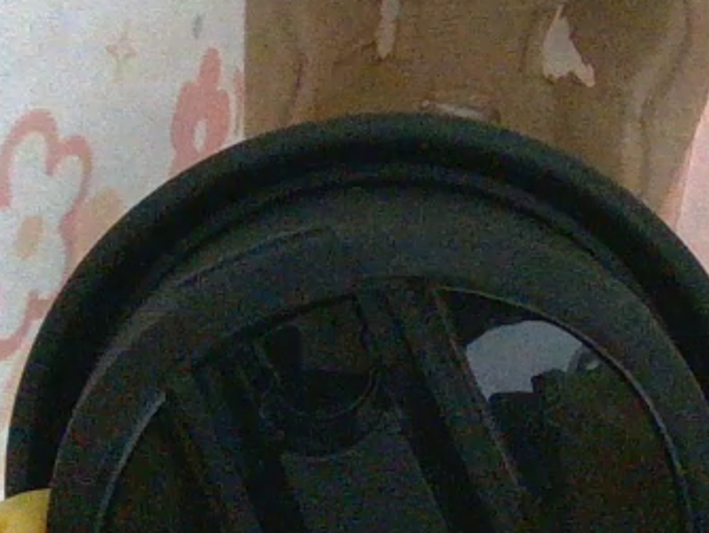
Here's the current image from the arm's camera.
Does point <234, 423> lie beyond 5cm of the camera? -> yes
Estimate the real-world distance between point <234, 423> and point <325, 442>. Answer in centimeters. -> 0.9cm
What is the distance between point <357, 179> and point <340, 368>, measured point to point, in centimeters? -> 2.1cm
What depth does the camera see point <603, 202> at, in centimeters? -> 8.9cm
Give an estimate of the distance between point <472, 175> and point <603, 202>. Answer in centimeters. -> 1.5cm
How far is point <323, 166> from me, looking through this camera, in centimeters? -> 9.0cm
